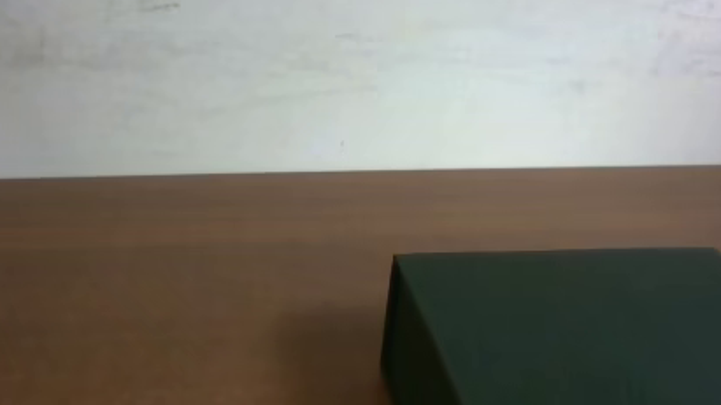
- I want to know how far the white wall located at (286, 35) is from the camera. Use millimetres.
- approximately 569 mm
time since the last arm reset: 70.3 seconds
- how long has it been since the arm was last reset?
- 70.3 seconds
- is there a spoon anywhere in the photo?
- no, there isn't
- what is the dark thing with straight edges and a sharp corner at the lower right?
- it looks like a box or a block.
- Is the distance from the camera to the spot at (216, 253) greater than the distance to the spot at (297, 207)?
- no
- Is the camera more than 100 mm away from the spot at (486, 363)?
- yes
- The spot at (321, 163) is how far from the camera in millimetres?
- approximately 635 mm
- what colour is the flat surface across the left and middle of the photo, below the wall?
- it's brown.
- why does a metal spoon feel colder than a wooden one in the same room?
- metal conducts heat away from your hand faster than wood does.
